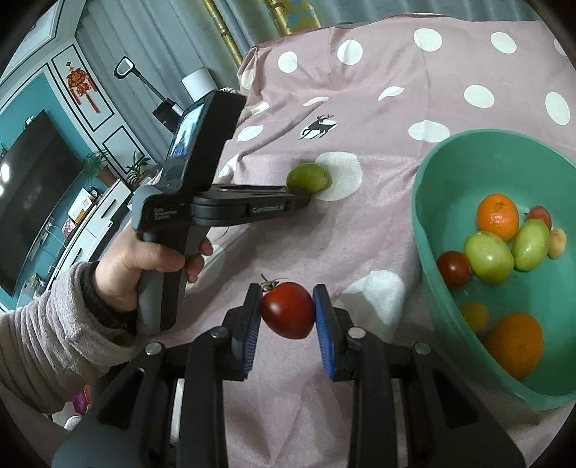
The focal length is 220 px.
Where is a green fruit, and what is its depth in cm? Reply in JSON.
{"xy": [310, 178], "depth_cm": 24.7}
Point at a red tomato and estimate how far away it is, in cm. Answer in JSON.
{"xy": [288, 310], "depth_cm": 10.3}
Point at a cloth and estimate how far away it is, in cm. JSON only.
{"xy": [360, 108], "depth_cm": 37.4}
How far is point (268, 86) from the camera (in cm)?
56.8
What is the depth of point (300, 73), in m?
0.495
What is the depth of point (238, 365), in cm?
6.6
